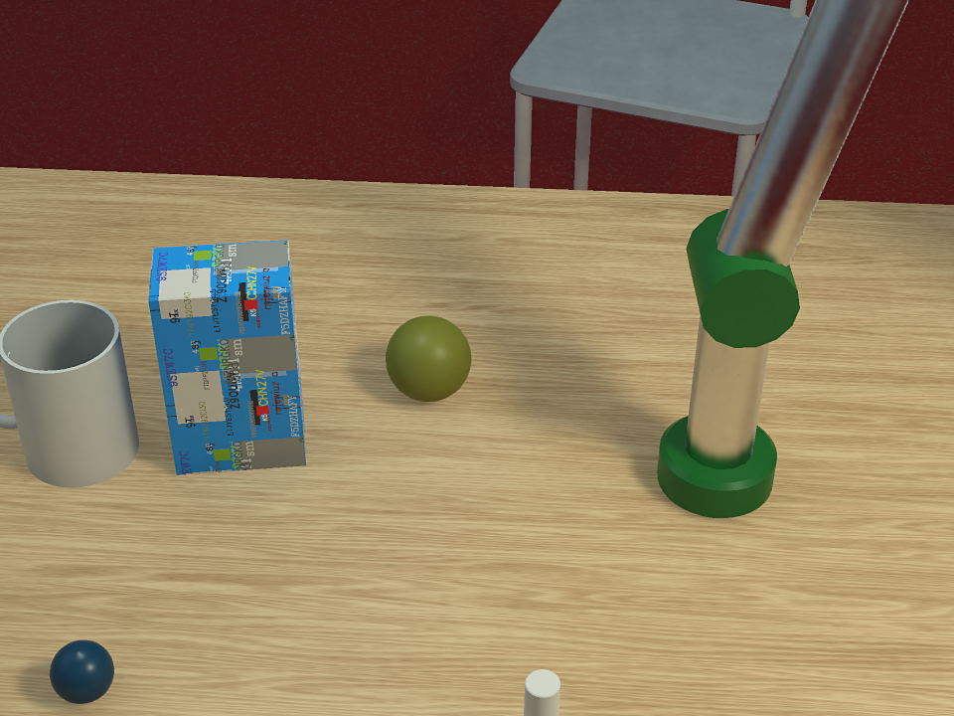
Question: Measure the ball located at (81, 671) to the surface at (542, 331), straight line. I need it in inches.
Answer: The 3D distance between the ball located at (81, 671) and the surface at (542, 331) comes to 19.3 in.

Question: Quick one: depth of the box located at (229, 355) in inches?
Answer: Looking through the camera, the box located at (229, 355) is about 43.0 in away.

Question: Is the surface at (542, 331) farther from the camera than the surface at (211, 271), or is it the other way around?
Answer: Out of the surface at (542, 331) and the surface at (211, 271), the one further from the camera is the surface at (542, 331).

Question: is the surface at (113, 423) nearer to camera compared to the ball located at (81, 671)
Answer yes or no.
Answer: no

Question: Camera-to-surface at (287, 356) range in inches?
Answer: In this image, the depth of the surface at (287, 356) is roughly 43.2 in.

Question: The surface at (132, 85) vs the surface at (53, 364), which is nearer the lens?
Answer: Of the surface at (132, 85) and the surface at (53, 364), the camera is closer to the surface at (53, 364).

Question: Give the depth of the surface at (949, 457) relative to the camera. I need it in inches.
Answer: In camera coordinates, the surface at (949, 457) has a depth of 46.2 in.

